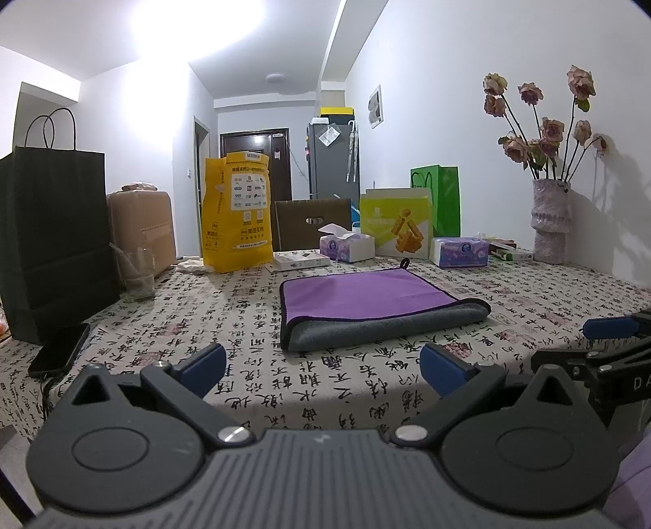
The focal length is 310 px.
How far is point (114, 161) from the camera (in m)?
2.441
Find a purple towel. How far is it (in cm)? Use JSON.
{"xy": [366, 293], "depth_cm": 52.8}
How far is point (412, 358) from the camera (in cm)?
31.6
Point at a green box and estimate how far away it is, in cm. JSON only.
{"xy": [397, 222], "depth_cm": 81.5}
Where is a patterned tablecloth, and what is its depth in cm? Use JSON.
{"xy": [252, 326], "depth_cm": 42.1}
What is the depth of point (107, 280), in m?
0.503
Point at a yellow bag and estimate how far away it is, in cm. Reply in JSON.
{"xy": [238, 218], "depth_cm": 72.6}
